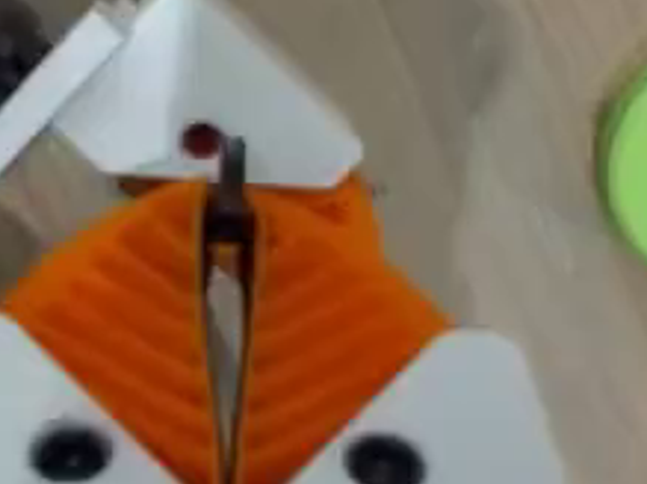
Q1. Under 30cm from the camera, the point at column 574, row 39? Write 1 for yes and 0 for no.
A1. 0

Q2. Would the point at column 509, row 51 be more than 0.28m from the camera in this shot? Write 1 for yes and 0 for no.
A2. 1

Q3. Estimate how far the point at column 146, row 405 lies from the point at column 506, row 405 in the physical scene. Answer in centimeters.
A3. Looks like 4.6cm.

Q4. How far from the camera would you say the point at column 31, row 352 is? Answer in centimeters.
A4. Depth: 15.2cm.

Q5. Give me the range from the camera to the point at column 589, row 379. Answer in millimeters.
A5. I'd say 432mm.

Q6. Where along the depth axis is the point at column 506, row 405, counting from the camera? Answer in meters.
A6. Roughly 0.139m.

